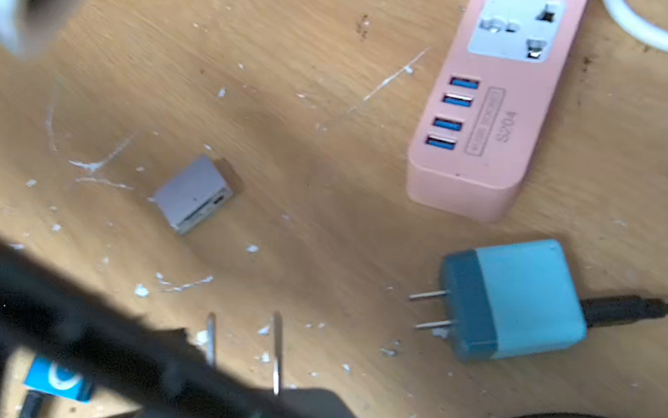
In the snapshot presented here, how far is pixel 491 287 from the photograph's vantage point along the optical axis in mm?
204

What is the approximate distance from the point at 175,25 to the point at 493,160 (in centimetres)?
24.0

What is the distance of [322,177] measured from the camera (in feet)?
0.88

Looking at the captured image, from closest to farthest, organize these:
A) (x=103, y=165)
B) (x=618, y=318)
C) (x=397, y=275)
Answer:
(x=618, y=318) < (x=397, y=275) < (x=103, y=165)

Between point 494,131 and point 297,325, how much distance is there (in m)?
0.12

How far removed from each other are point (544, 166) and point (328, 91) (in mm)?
119

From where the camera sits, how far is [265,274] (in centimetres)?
24.7

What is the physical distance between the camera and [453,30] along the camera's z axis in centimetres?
29.7

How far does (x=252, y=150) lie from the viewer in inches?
11.10

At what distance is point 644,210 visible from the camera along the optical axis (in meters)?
0.24

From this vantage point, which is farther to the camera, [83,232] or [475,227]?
[83,232]

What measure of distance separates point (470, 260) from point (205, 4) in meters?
0.26

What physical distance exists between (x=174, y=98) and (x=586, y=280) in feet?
0.82

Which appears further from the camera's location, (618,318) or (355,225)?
(355,225)

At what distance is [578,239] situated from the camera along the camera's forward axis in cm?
23.6

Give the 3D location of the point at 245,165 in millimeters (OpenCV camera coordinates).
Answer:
(-55, -23, 278)

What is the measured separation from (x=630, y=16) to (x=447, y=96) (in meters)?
0.10

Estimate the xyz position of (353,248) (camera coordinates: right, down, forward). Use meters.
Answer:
(0.008, 0.020, 0.247)

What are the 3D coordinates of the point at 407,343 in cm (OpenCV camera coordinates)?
(3.2, 6.0, 22.3)

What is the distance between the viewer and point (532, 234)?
0.785 ft

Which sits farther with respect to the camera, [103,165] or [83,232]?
[103,165]

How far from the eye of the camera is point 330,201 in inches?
10.24

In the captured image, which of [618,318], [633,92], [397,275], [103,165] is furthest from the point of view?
[103,165]
